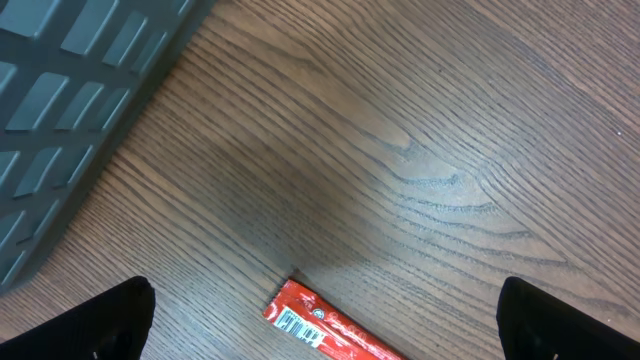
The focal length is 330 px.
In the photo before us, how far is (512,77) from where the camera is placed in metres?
0.206

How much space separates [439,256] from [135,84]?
21.3 centimetres

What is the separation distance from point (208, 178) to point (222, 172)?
0.035 feet

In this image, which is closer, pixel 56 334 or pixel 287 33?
pixel 56 334

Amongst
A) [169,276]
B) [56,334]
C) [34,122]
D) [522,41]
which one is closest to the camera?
[56,334]

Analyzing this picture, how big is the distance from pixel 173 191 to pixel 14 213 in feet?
0.269

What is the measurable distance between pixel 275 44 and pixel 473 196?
0.538 ft

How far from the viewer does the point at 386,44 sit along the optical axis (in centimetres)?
20.8

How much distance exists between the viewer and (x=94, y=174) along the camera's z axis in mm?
213

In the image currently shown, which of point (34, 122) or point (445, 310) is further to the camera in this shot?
point (445, 310)

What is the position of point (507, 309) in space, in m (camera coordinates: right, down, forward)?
(0.051, 0.036, 0.089)

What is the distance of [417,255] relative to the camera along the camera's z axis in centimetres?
21.9

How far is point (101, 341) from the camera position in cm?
7.2

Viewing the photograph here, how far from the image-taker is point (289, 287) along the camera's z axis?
0.715ft

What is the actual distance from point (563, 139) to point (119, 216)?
0.303 meters

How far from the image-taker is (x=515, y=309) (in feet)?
0.281

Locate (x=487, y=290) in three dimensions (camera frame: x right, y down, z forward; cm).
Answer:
(11.2, 7.4, 21.9)

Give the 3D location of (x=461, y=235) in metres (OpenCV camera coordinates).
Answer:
(0.093, 0.037, 0.216)

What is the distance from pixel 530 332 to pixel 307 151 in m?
0.160

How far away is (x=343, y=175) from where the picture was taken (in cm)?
21.7

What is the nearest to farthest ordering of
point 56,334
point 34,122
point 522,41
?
point 56,334, point 34,122, point 522,41

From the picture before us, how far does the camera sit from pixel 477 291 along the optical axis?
0.719ft

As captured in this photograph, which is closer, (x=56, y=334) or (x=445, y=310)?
(x=56, y=334)
